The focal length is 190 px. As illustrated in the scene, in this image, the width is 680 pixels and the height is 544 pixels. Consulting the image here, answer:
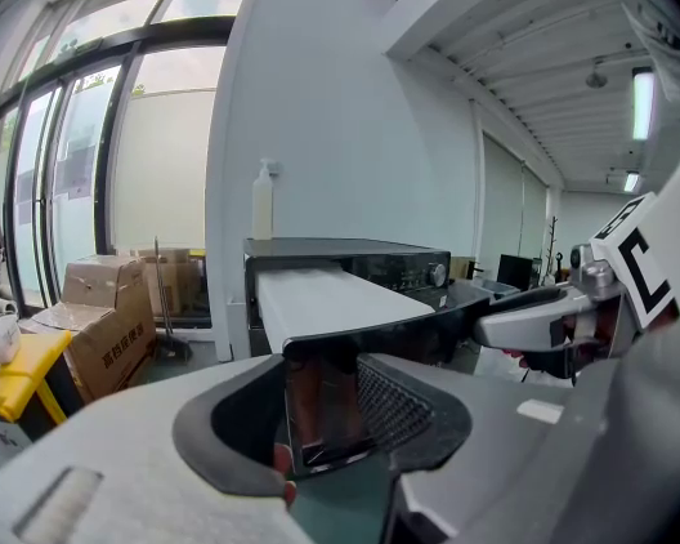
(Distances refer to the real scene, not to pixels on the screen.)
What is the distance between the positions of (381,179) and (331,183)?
1.203ft

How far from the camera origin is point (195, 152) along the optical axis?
991 mm

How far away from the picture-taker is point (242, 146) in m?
0.884

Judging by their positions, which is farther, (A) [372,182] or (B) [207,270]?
(A) [372,182]

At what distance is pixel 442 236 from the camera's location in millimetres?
1561

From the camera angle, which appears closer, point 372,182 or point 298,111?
point 298,111

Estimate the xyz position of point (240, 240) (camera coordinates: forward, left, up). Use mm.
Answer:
(1000, 560, 176)

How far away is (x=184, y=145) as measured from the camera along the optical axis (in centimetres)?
95.0

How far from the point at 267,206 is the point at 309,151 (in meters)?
0.634

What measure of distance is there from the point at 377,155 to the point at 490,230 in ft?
5.863

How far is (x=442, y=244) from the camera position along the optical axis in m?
1.580

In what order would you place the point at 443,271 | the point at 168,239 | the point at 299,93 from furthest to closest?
the point at 168,239 > the point at 299,93 > the point at 443,271

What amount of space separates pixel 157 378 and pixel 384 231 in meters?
1.724

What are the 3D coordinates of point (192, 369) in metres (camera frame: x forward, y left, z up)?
(0.947, 0.898, -0.620)

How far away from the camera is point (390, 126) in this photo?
1.174m

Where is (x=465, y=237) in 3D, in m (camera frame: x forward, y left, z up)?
(1.698, -1.205, 0.315)

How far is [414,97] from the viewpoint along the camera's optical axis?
1187 millimetres

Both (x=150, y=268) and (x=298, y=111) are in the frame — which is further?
(x=150, y=268)

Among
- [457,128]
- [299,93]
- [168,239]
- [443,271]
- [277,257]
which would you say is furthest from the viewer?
[457,128]

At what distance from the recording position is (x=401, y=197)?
1.324m

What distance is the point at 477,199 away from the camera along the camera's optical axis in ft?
5.461

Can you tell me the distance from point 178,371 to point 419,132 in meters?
2.365

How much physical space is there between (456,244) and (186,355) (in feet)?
7.689
